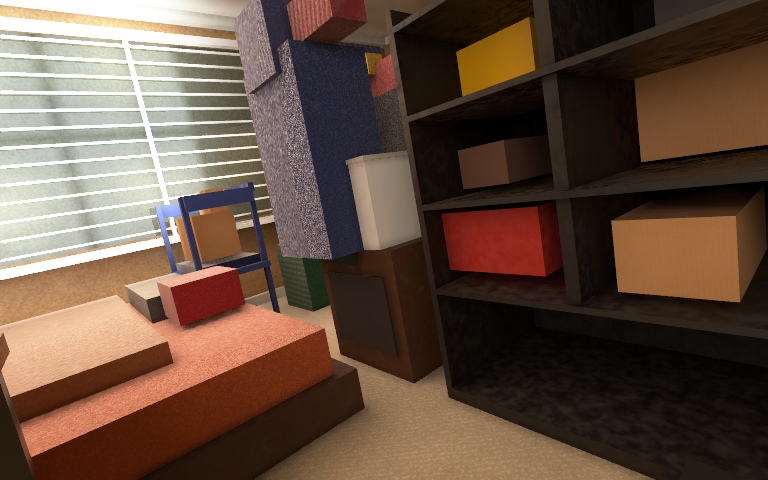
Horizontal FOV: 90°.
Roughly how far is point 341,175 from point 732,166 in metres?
1.313

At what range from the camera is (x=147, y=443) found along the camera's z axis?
1160mm

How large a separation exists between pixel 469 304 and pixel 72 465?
1.388 meters

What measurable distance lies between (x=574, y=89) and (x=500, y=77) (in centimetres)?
35.1

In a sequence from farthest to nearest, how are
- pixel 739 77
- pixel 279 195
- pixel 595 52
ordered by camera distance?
pixel 279 195
pixel 739 77
pixel 595 52

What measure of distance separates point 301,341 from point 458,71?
126.4 cm

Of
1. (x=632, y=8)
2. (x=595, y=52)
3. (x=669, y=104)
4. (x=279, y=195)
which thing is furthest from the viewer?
(x=279, y=195)

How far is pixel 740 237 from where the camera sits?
0.884 m

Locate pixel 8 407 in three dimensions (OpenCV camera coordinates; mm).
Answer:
(-845, 377, 867)

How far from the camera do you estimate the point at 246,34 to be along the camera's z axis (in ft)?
5.771

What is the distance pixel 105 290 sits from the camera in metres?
2.924

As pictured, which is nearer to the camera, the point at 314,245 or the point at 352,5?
the point at 352,5

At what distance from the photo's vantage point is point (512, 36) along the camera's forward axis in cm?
130.5

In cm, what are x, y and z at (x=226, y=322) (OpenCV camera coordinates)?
(-77.3, 40.5, 189.1)

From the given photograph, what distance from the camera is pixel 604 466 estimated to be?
3.643 ft

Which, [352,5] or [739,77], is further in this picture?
[352,5]

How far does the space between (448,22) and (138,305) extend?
7.834 feet

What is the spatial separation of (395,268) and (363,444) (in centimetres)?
68.8

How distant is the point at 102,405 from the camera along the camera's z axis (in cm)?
122.0

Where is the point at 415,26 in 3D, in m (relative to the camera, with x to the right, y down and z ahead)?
(0.110, -0.743, 1.342)

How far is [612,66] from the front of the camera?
1066mm

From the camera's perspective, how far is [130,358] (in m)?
1.386
